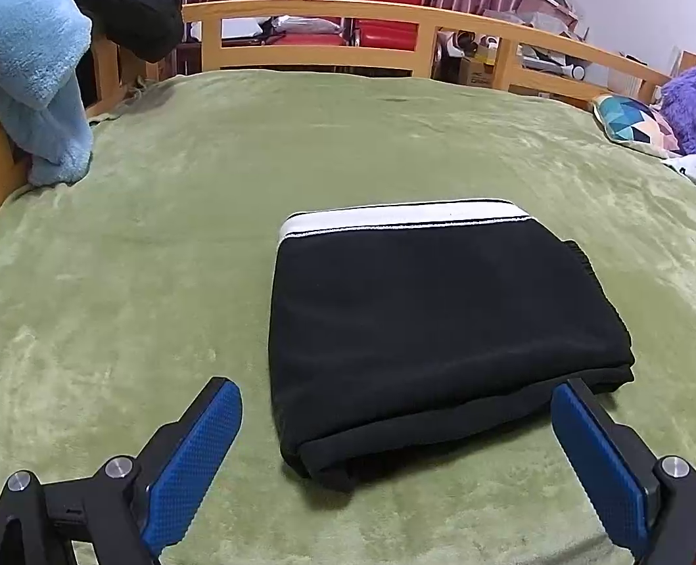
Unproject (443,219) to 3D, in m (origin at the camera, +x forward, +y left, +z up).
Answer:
(0.441, -0.106, 0.071)

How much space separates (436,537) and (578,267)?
0.997ft

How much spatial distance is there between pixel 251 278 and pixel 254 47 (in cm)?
95.2

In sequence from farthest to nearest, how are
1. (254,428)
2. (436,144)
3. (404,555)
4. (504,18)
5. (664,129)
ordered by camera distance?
(504,18), (664,129), (436,144), (254,428), (404,555)

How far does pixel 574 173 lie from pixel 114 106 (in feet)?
3.81

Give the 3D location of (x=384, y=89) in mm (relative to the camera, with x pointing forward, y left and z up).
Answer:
(1029, -92, 534)

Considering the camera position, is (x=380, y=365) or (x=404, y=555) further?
(x=380, y=365)

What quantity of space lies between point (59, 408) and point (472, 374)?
358mm

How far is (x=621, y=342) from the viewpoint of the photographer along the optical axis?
0.32 meters

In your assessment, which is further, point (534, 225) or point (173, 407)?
point (534, 225)

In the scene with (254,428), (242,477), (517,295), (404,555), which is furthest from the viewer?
(517,295)

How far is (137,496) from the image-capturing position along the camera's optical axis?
71 mm

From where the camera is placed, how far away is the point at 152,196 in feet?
1.89

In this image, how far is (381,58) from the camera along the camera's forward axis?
1.10m

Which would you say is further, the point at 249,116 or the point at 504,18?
the point at 504,18

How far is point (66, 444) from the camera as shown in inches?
10.17

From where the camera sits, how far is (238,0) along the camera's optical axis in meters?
0.94

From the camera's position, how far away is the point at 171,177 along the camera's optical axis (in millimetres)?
624

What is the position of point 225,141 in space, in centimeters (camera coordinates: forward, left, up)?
(73.8, 24.6, 27.2)

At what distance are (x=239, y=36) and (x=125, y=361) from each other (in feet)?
6.15

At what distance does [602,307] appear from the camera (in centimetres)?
34.6

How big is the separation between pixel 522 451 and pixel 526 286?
0.532 feet

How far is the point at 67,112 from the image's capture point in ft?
1.91
